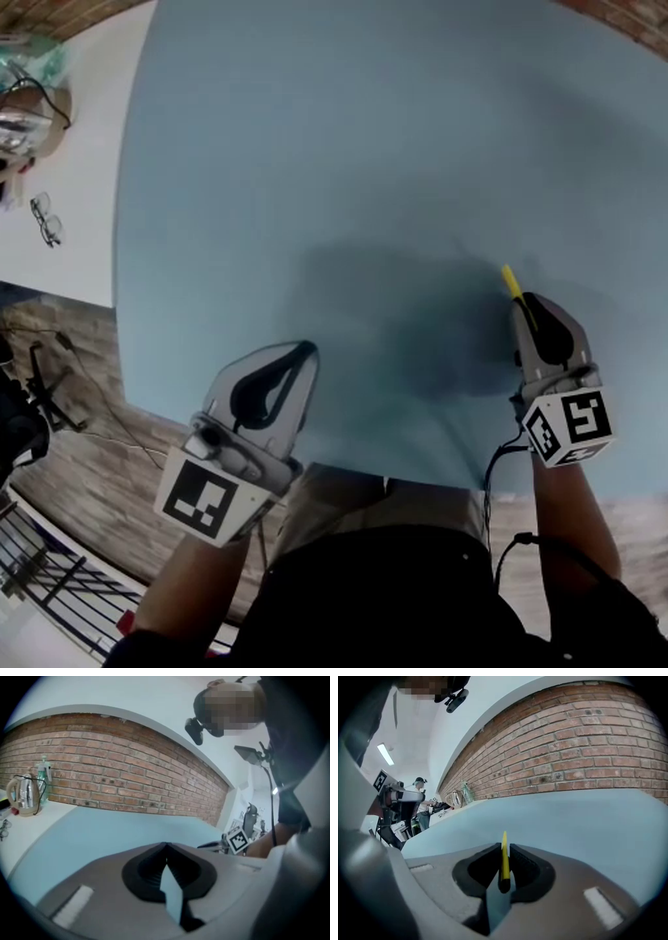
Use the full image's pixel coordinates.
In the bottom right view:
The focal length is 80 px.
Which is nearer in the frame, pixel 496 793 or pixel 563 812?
pixel 563 812

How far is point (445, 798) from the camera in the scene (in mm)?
730

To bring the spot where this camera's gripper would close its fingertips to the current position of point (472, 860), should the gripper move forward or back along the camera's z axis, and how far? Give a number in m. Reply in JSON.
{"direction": "back", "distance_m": 0.049}

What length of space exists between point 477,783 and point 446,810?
0.49m

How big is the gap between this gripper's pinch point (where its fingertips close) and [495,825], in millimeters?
174

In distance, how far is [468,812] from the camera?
0.56 metres

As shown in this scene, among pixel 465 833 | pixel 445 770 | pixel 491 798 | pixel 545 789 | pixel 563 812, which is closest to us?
pixel 563 812

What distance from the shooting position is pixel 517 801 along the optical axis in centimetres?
46.7

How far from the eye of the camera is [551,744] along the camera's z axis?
33.2cm

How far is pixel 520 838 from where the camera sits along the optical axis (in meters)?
0.18

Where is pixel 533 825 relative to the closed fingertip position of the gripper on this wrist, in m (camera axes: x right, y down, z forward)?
(0.089, 0.004, 0.109)

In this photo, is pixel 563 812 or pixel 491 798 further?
pixel 491 798

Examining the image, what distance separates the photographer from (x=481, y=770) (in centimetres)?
74.0

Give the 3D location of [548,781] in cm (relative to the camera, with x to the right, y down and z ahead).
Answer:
(26.4, -15.1, 43.1)

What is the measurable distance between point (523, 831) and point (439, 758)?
6.114 feet

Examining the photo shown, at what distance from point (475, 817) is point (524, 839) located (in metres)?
0.31

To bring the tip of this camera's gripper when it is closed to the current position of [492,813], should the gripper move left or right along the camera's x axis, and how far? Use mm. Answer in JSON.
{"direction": "left", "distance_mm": 57}

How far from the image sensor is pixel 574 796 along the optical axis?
0.958 feet

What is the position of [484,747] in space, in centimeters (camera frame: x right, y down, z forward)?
(-18.3, -53.0, 60.5)

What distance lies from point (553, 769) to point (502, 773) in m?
0.38

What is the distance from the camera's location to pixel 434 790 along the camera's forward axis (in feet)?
8.42

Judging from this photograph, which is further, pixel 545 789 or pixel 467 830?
pixel 545 789

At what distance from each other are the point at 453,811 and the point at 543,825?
798mm

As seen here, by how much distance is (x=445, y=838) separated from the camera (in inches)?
10.75

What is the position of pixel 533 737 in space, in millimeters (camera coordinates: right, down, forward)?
(172, -419, 367)

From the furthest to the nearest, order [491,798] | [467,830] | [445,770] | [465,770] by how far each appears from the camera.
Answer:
1. [445,770]
2. [465,770]
3. [491,798]
4. [467,830]

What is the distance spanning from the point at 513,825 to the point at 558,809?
17.0cm
